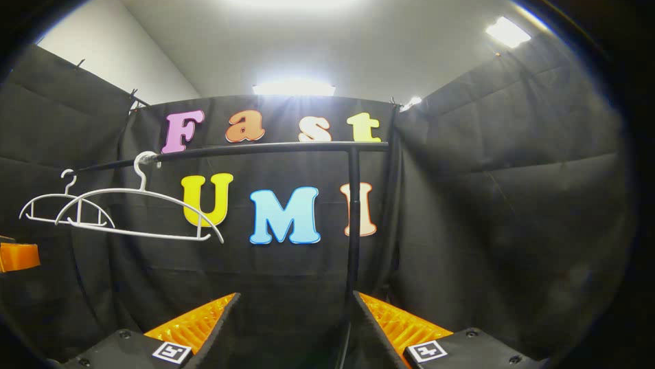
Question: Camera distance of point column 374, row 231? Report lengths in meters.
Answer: 1.06

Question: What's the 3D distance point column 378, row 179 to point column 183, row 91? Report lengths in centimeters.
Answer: 304

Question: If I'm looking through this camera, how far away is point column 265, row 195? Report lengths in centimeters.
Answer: 102

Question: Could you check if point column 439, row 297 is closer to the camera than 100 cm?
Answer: yes

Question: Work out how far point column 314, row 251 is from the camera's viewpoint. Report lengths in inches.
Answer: 38

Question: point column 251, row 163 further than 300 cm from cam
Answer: no

